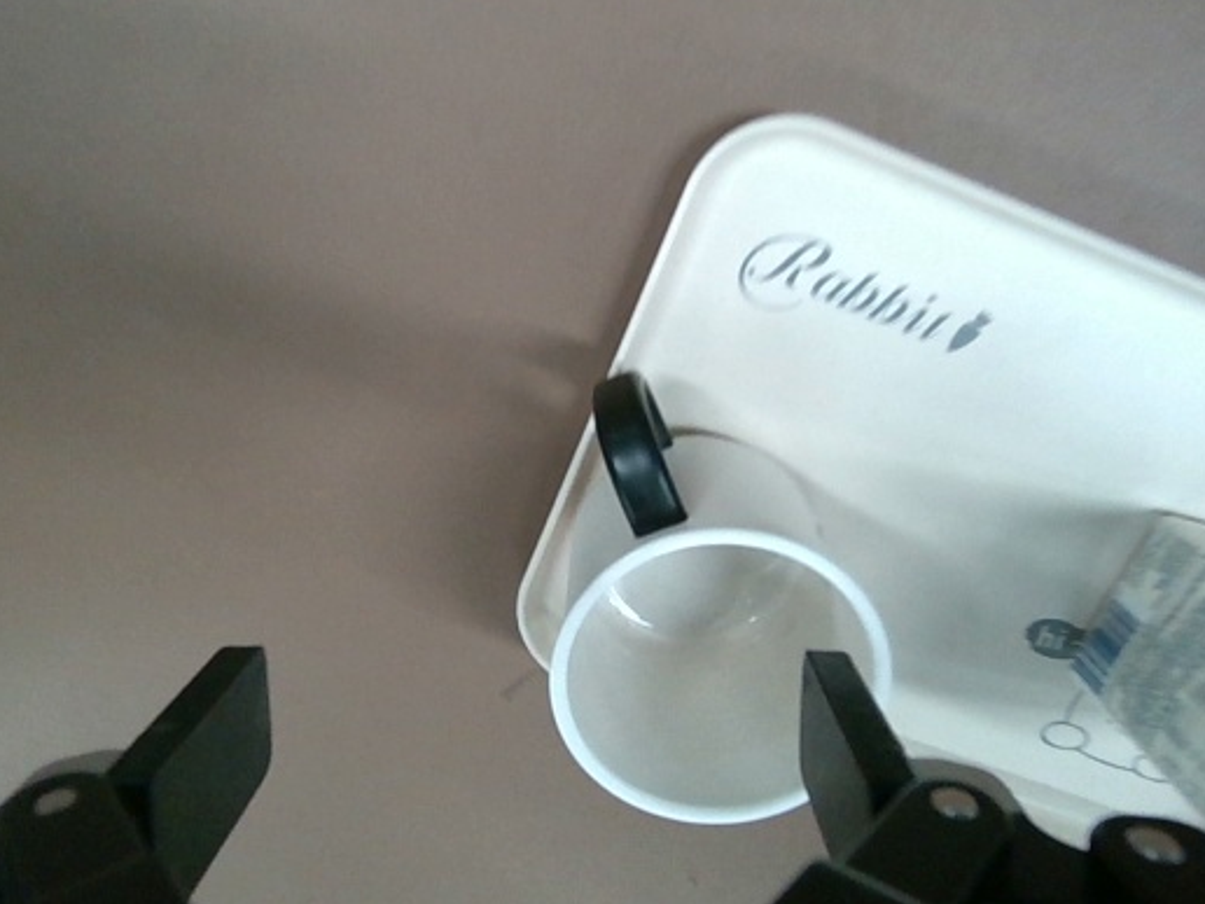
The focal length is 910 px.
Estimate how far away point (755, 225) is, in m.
0.300
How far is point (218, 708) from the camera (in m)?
0.131
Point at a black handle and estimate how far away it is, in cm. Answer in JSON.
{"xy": [634, 430], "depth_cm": 25.2}
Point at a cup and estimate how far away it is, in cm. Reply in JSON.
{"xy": [694, 617], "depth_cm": 33.9}
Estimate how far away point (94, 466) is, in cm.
33.2
